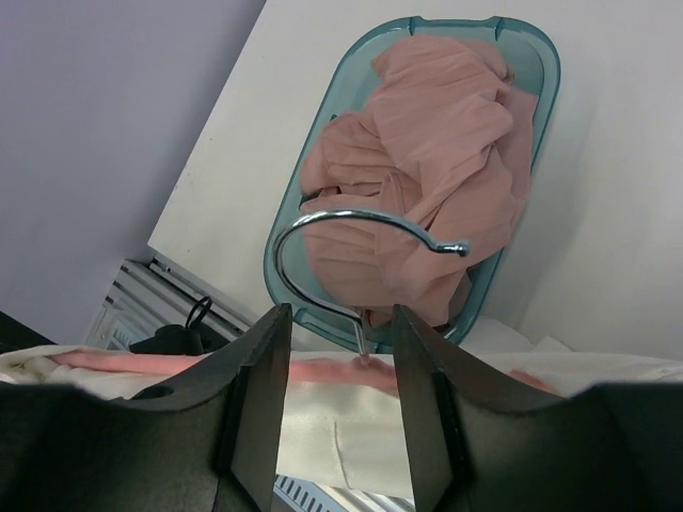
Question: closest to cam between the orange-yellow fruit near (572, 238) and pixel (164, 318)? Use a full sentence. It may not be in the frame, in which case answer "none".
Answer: none

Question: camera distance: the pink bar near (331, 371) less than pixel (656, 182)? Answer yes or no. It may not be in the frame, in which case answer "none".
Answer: yes

